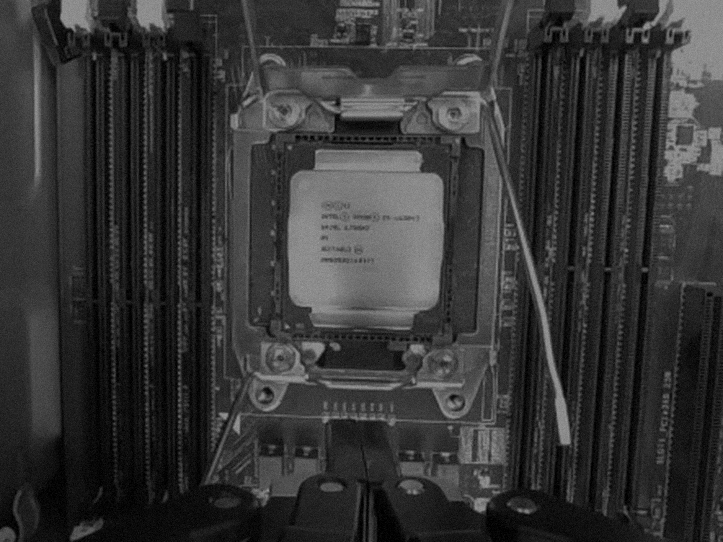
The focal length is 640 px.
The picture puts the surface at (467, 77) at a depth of 180mm.
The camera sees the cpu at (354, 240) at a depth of 179mm.
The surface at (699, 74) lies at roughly 184mm from the camera.
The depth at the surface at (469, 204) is 183mm.
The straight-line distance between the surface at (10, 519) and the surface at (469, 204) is 158mm.
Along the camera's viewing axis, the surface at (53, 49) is 169mm out.
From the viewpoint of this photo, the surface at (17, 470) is 178mm away.
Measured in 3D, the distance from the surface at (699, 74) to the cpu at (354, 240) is 106mm.
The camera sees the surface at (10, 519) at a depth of 174mm.
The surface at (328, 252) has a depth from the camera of 180mm.
